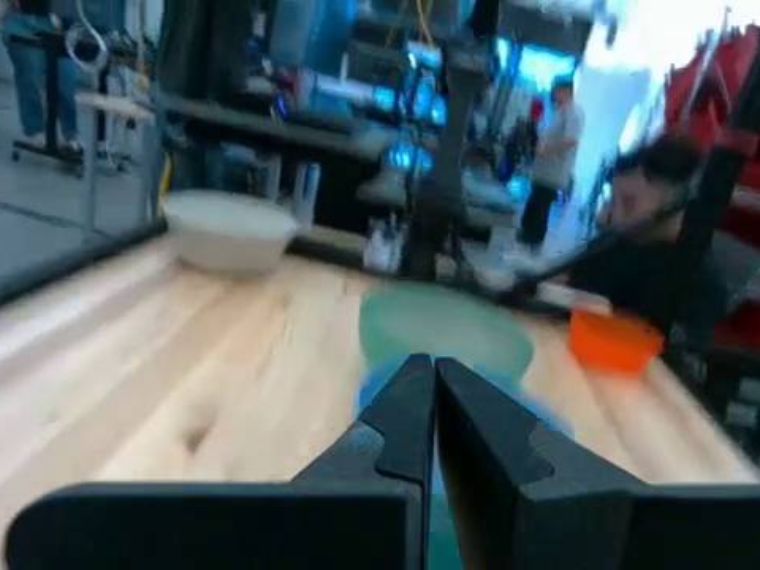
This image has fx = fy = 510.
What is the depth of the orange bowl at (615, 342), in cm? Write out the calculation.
Actual size ≈ 12.0 cm
Edge pixels: (568, 338), (663, 347)
Size in pixels = √((663 - 568)² + (347 - 338)²) = 95 px
Depth = focal length · actual size / size in pixels = 510 · 12.0 / 95 = 64.4 cm
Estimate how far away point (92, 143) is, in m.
2.83
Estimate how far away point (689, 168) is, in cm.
123.3
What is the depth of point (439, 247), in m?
0.76
